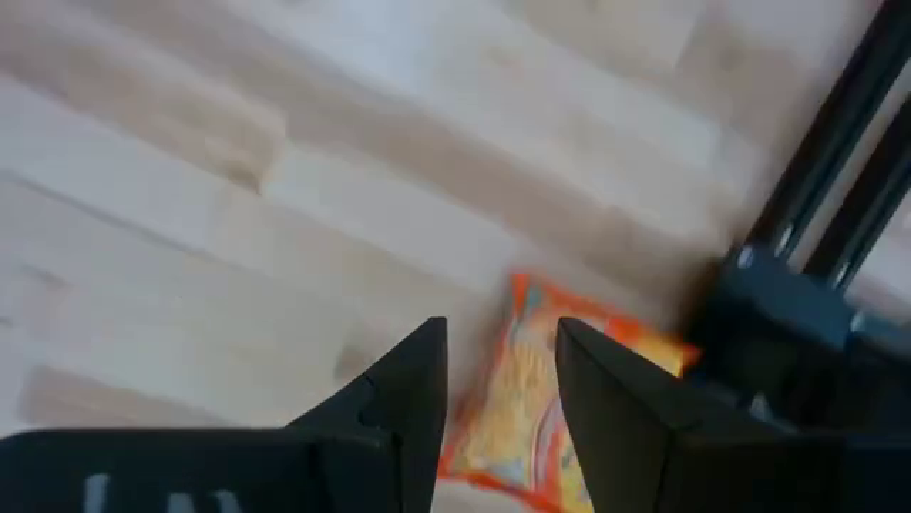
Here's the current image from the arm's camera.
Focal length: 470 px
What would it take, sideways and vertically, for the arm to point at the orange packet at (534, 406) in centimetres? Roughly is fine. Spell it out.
Right by three centimetres; down by twelve centimetres.
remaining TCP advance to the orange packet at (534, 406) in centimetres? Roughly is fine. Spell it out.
Twelve centimetres.
